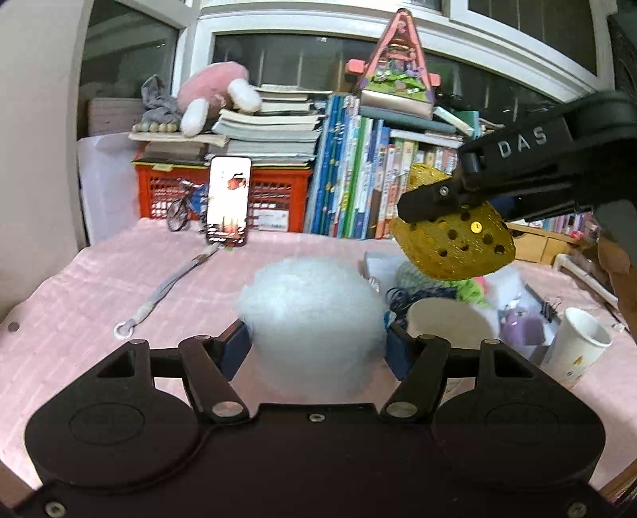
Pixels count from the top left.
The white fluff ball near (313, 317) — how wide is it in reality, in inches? 2.5 in
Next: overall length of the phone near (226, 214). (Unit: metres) 0.161 m
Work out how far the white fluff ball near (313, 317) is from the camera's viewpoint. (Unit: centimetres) 12.6 cm
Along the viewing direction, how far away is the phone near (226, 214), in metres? 0.519 m
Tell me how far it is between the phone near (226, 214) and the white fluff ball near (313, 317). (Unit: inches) 17.1 in
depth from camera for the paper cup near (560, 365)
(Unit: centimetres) 22.0 cm
